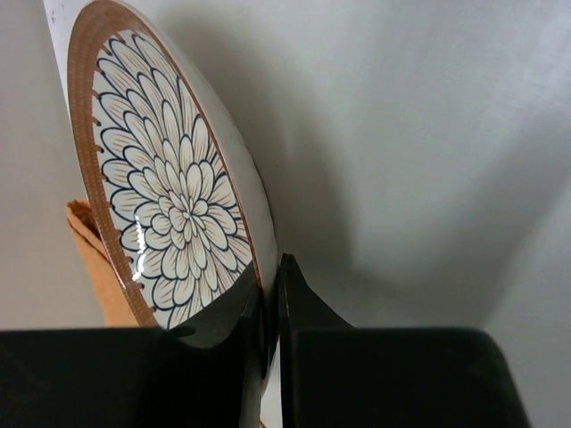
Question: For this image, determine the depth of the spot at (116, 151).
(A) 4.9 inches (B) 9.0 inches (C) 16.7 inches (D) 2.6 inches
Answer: B

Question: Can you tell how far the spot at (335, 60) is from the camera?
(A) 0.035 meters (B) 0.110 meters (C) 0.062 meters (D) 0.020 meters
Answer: B

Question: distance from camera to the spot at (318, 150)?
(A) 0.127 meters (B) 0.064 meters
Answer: A

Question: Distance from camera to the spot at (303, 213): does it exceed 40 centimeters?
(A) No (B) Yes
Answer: A

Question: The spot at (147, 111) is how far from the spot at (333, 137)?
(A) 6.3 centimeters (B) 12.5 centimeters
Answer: B

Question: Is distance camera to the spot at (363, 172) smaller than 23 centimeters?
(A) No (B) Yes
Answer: B

